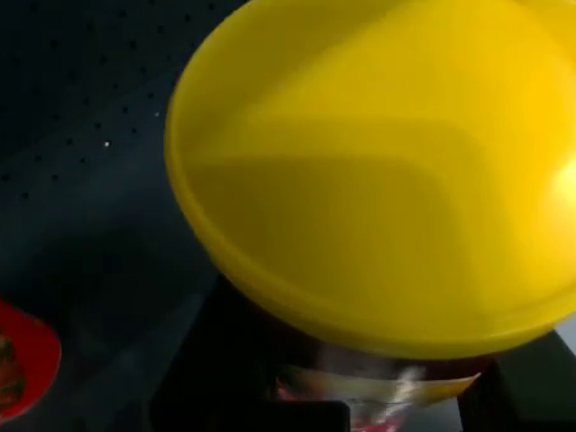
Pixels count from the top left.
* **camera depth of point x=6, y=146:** 12.4 in.
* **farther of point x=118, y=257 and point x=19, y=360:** Point x=118, y=257.
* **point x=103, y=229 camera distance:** 13.3 in.
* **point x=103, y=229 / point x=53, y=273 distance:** 1.8 in.
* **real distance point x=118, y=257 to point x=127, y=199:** 2.2 in.
